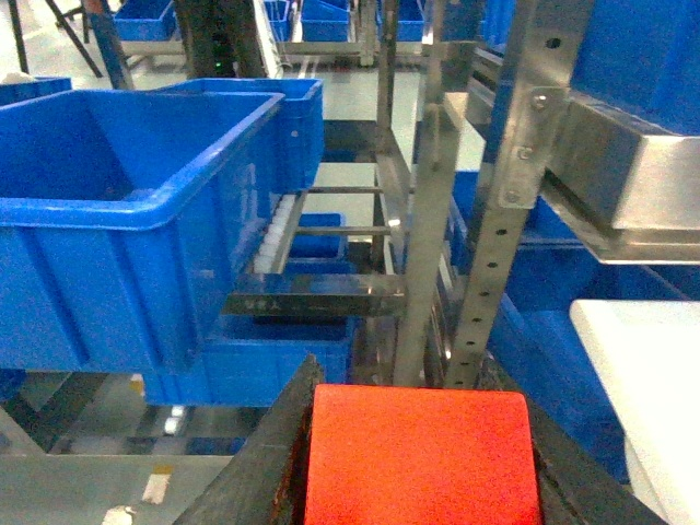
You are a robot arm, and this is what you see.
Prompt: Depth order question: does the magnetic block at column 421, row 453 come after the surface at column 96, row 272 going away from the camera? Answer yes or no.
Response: no

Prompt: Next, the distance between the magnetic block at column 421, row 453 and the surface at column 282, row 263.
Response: 58.2 centimeters

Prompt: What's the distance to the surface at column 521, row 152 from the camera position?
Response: 44.3 centimeters

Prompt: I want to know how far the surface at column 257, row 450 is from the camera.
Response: 6.7 centimeters

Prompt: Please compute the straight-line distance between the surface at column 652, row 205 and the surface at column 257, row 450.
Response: 36.0 centimeters

